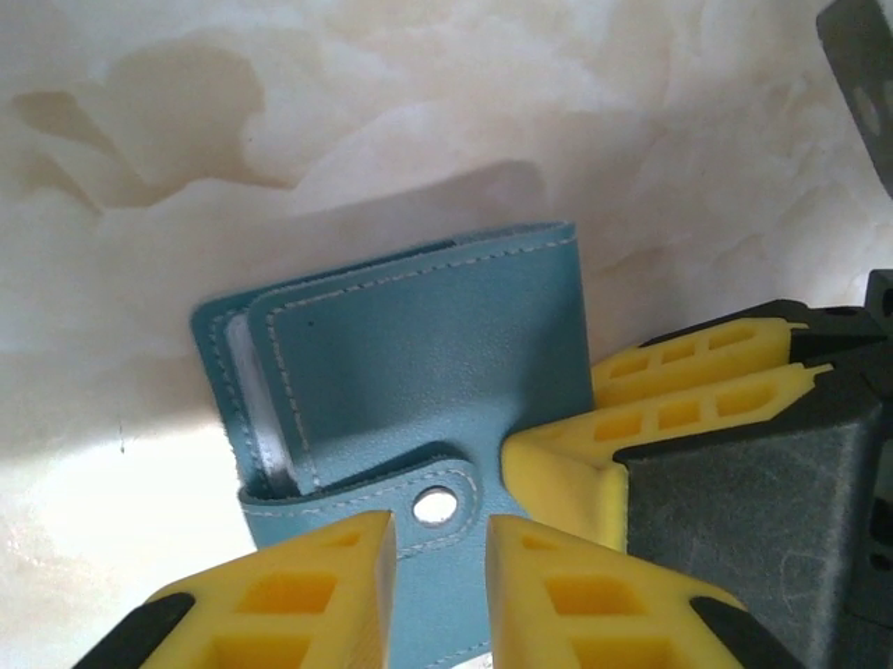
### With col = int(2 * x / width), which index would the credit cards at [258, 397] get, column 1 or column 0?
column 0

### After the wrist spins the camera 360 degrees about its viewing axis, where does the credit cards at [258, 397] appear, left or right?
left

